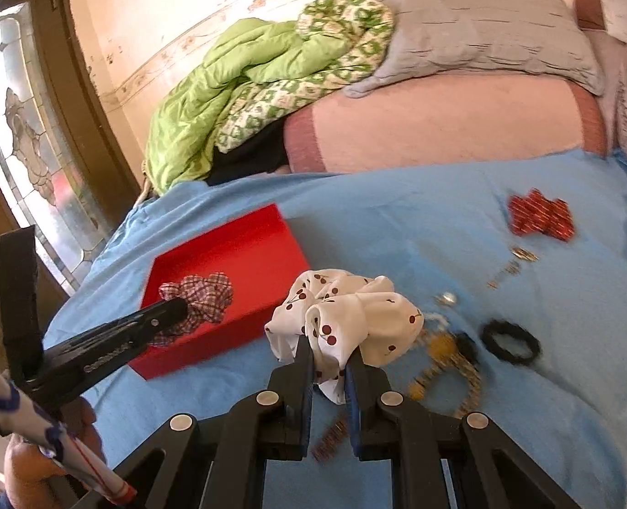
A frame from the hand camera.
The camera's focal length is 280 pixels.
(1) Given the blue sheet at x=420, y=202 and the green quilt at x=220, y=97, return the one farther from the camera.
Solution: the green quilt
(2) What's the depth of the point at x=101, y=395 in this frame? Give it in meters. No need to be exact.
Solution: 0.25 meters
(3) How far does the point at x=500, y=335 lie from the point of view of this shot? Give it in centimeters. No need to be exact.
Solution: 20 centimeters
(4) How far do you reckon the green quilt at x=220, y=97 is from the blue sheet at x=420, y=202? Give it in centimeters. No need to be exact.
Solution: 61 centimeters
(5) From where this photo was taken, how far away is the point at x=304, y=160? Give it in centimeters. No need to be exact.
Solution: 64 centimeters
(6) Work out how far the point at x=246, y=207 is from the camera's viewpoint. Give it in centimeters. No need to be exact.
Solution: 55 centimeters
